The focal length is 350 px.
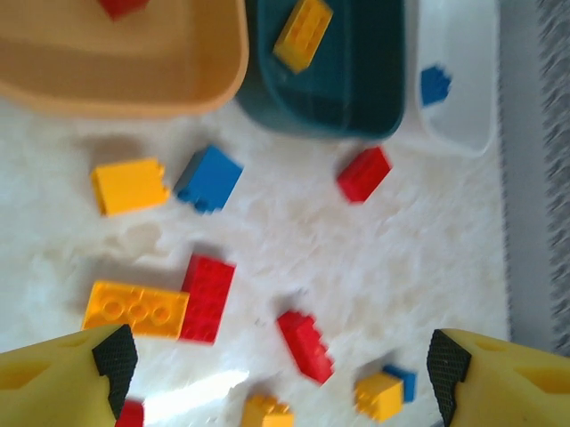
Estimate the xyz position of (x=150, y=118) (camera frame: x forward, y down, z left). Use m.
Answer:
(0.263, -0.074, 0.097)

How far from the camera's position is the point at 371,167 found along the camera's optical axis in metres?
0.369

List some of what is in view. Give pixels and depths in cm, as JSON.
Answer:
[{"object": "red brick", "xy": [305, 344], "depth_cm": 30.3}, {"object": "blue lego", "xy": [435, 84], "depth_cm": 40.6}]

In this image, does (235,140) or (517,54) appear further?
(517,54)

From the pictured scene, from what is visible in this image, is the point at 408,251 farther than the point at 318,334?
Yes

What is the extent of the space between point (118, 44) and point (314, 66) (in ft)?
0.611

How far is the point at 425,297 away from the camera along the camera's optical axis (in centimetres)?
45.5

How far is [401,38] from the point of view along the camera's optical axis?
1.089 ft

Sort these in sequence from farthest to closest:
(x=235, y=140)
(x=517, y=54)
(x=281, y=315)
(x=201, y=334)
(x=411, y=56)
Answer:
(x=517, y=54)
(x=411, y=56)
(x=281, y=315)
(x=235, y=140)
(x=201, y=334)

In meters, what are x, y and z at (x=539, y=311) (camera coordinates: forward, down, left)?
(0.621, 0.171, -0.467)

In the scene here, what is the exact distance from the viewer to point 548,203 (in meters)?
0.603

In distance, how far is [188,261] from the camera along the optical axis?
0.277 metres

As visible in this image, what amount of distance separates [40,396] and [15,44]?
0.240 metres

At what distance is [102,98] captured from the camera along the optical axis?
0.791ft

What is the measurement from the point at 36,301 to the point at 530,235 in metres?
0.732

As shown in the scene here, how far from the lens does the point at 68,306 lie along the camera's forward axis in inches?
9.06

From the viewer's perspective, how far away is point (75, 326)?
0.762 feet

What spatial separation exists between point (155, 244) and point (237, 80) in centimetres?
13.3
